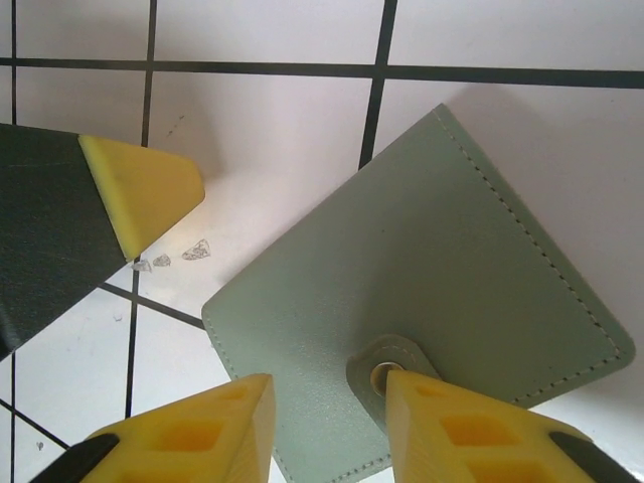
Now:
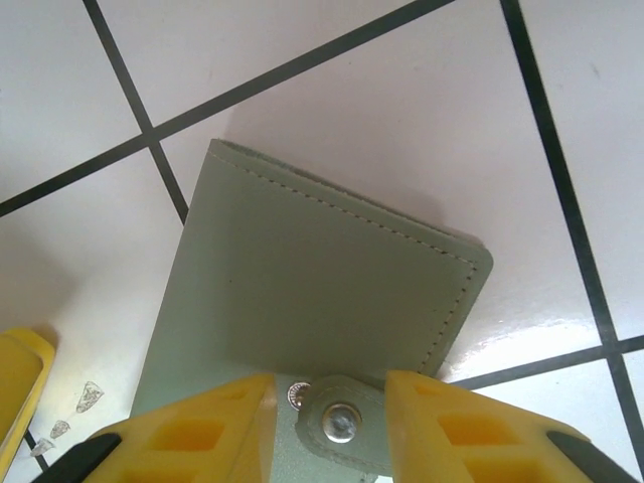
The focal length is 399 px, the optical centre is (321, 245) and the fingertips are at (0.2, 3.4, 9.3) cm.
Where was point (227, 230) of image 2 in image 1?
[403, 189]
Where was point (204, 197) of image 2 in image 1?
[403, 148]
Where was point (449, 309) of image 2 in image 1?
[564, 376]
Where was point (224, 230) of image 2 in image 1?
[401, 188]
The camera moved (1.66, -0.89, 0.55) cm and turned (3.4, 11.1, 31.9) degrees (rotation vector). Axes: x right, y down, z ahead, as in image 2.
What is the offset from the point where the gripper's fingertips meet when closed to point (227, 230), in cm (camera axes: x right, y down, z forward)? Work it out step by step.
Match in image 1: (403, 189)
Lens distortion: small
With the camera's turn undone = (403, 189) rotated by (-3.4, -11.1, -31.9) degrees = (294, 199)
Disparity in x = 294 − 227 = 67 px
Pixels from centre = 294 − 321 = -27 px
Depth = (focal length × move right − pixels from centre × move ahead) ÷ disparity = (399 × 1.66 − (-27) × 0.55) ÷ 67 = (662.34 − (-14.85)) ÷ 67 = 677.19 ÷ 67 = 10.1 cm
Right of the camera = (x − centre x) × depth ÷ focal length = (227 − 321) × 10.1 ÷ 399 = -2.4 cm
Down from the camera = (y − centre y) × depth ÷ focal length = (230 − 245) × 10.1 ÷ 399 = -0.4 cm
From the fingertips = (right, down, depth) − fingertips = (-2.4, -0.4, 10.1) − (0.2, 3.4, 9.3) = (-2.6, -3.8, 0.8) cm
If I closed now, would that point be between the fingertips? no
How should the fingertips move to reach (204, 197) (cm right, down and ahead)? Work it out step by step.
Match in image 1: (403, 148)
Lens distortion: small
With the camera's turn undone = (403, 148) rotated by (-3.4, -11.1, -31.9) degrees = (272, 165)
Disparity in x = 272 − 204 = 68 px
Pixels from centre = 272 − 321 = -49 px
Depth = (focal length × move right − pixels from centre × move ahead) ÷ disparity = (399 × 1.66 − (-49) × 0.55) ÷ 68 = (662.34 − (-26.95)) ÷ 68 = 689.29 ÷ 68 = 10.1 cm
Right of the camera = (x − centre x) × depth ÷ focal length = (204 − 321) × 10.1 ÷ 399 = -3.0 cm
Down from the camera = (y − centre y) × depth ÷ focal length = (197 − 245) × 10.1 ÷ 399 = -1.2 cm
From the fingertips = (right, down, depth) − fingertips = (-3.0, -1.2, 10.1) − (0.2, 3.4, 9.3) = (-3.2, -4.6, 0.8) cm
If I closed now, would that point be between the fingertips? no
